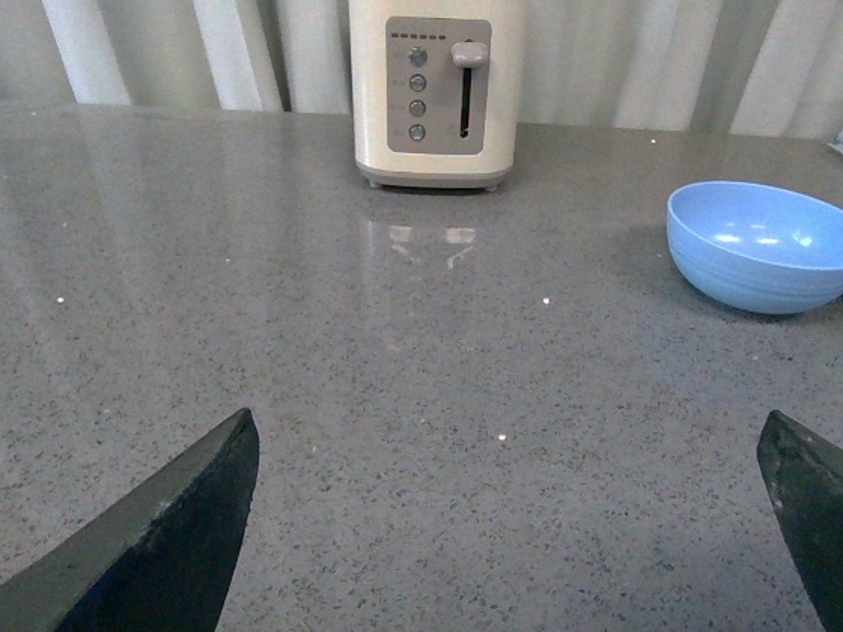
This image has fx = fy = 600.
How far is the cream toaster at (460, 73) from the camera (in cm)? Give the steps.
True span ≈ 14.2 cm
Edge pixels: (353, 71), (522, 75)
Apparent span = √((522 − 353)² + (75 − 71)²) = 169 px
Distance = focal length × true span / apparent span = 600 × 14.2 / 169 = 50.4 cm
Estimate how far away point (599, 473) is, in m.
0.28
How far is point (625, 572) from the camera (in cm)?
24.0
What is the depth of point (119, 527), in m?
0.07
